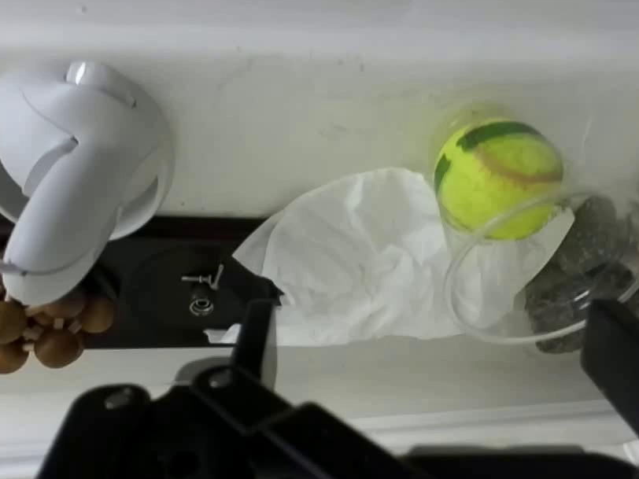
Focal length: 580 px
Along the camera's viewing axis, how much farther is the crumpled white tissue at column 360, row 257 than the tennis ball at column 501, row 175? 88 millimeters
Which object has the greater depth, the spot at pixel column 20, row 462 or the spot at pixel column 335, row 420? the spot at pixel column 20, row 462
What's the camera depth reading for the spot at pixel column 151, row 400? 110 millimeters
